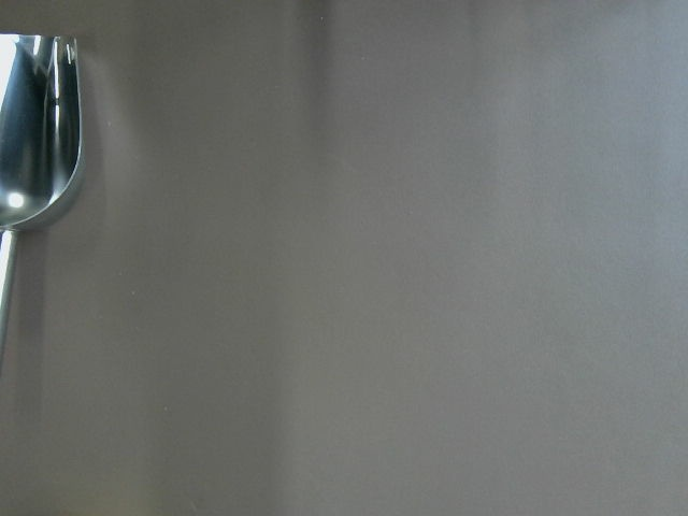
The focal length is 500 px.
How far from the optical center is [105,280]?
1.139 ft

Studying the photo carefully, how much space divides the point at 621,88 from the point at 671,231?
105mm

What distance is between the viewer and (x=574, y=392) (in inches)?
13.40

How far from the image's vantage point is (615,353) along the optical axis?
1.117ft

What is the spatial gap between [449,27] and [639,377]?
10.84 inches

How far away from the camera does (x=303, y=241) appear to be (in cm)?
34.6

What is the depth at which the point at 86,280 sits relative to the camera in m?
0.347

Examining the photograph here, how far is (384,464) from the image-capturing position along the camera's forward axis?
1.118 ft

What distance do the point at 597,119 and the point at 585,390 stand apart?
187mm

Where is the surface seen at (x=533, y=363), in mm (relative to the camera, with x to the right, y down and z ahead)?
(129, 74, 341)

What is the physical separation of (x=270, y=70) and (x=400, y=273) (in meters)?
0.169

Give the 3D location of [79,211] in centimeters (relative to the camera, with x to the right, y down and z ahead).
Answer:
(-18.7, -3.2, 34.8)

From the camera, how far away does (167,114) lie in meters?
0.349

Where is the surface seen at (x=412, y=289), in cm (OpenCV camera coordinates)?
(4.6, 2.3, 34.4)

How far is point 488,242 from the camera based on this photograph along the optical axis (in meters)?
0.344

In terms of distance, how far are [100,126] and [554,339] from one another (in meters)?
0.349

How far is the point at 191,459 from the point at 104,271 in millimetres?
144

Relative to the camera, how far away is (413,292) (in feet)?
1.128
